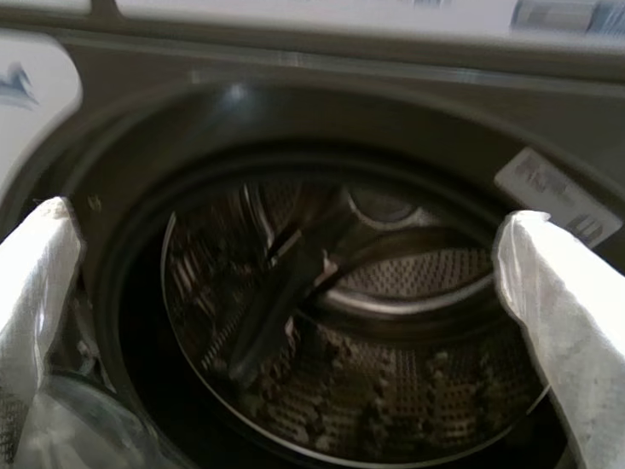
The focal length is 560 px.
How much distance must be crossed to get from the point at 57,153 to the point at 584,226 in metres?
0.294

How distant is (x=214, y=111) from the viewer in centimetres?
29.6

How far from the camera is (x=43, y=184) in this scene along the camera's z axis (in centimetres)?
34.7

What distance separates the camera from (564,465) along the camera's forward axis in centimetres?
45.0

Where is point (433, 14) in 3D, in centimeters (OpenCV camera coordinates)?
(4.8, -8.9, 23.6)

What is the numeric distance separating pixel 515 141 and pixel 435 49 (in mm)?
57

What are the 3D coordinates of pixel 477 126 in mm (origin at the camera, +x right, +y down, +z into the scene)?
(73, -49, 264)

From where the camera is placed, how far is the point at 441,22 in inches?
9.36

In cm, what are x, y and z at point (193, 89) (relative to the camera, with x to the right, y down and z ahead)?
(-6.3, -7.5, 28.4)

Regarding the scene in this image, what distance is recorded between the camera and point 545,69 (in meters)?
0.242

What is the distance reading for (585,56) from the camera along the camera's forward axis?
237mm

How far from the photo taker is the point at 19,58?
0.949 ft

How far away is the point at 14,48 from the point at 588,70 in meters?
0.278

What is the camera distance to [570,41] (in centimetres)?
23.4

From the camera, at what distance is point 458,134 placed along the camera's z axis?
0.888 feet
